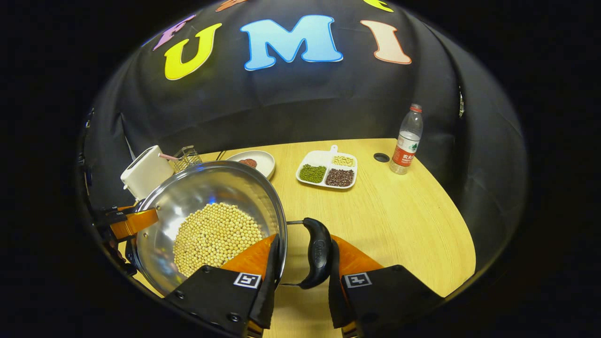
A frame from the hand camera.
**Asked to hand over the right-hand one of the two as seen in the picture, which would you give, the thin black handle or the bottle located at (412, 126)?
a) the thin black handle
b) the bottle**
b

**Which of the bottle located at (412, 126) or the thin black handle would a ball rolled straight from the camera at constant speed hit first, if aimed at each in turn?
a) the thin black handle
b) the bottle**
a

**In a camera coordinate system whose z axis points into the scene, would the bottle located at (412, 126) sit at a higher z than the thin black handle?
a) no
b) yes**
b

